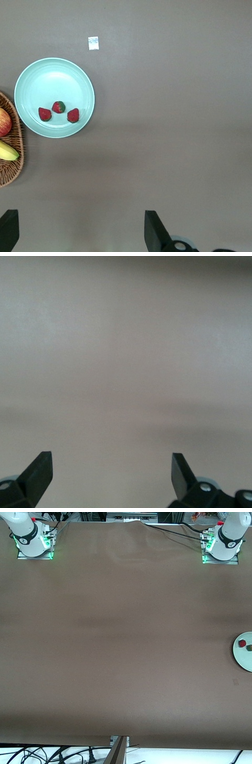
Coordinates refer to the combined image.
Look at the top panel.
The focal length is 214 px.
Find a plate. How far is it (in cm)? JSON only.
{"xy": [50, 77], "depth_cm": 53.3}
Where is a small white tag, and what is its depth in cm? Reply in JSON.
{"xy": [93, 42], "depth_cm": 51.9}
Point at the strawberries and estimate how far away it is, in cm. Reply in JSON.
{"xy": [59, 112], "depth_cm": 53.2}
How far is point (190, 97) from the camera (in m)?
0.557
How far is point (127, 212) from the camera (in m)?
0.643
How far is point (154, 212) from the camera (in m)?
0.144
